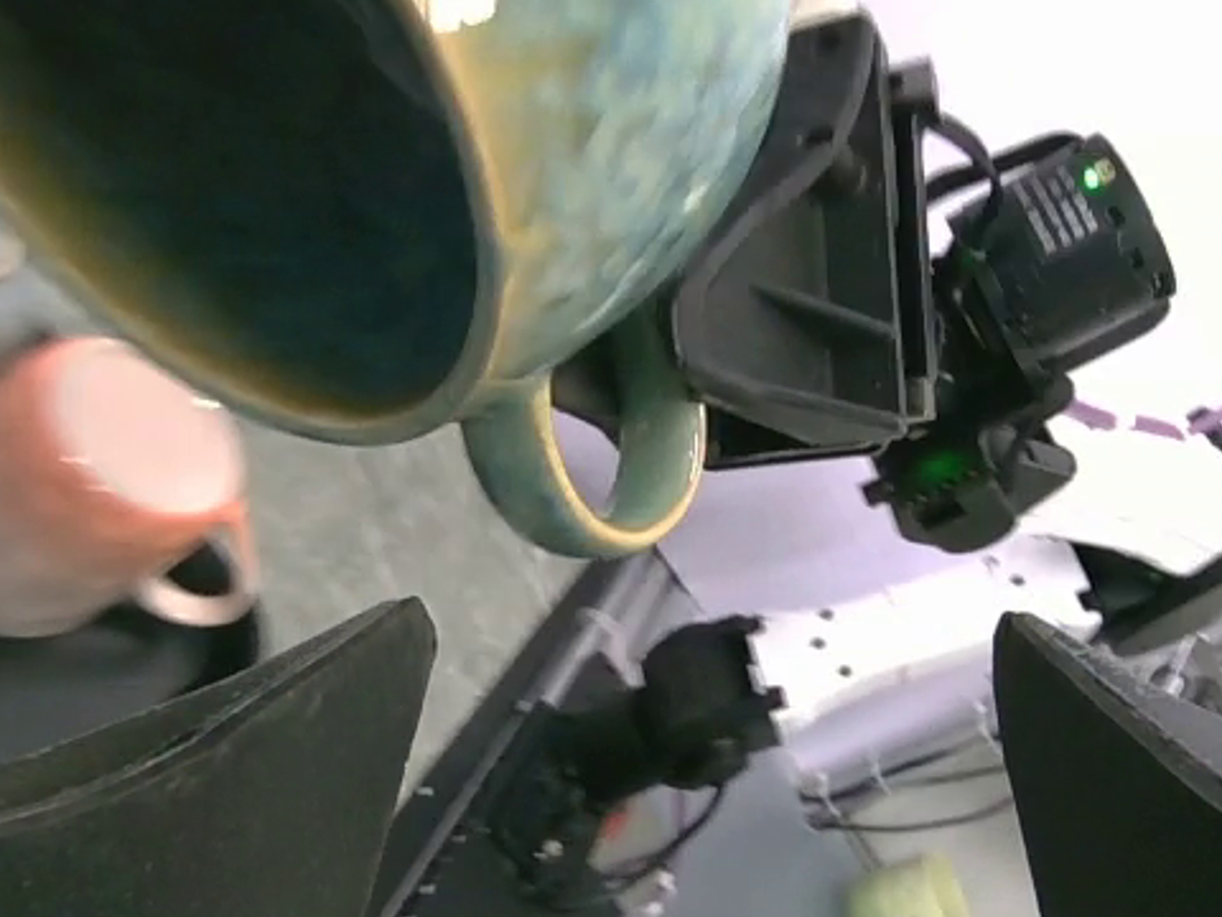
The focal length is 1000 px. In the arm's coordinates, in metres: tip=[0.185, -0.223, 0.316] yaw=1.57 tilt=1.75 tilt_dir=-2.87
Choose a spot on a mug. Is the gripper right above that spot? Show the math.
Mug: at (82, 469)
Where the gripper would land: left of the image
Offset right in the image ≈ -0.063 m (as if seen from straight overhead; perspective puts the point's pixel right of the landing spot)
Offset up in the image ≈ 0.160 m
Image right, in the arm's axes = (cos(yaw), sin(yaw)) = (cos(1.57), sin(1.57)) = (0.001, 1.000)
Image up, in the arm's axes = (-sin(yaw), cos(yaw)) = (-1.000, 0.001)
Move = offset right × image right + offset up × image up = -0.063 × (0.001, 1.000) + 0.160 × (-1.000, 0.001) = (-0.160, -0.063) m
Goal = tip + move = (0.185, -0.223) + (-0.160, -0.063) = (0.025, -0.286) m
Distance to move = √((-0.160)² + (-0.063)²) = 0.172 m
Lined up (within 0.02 m)? 0.172 ≥ 0.02, so no
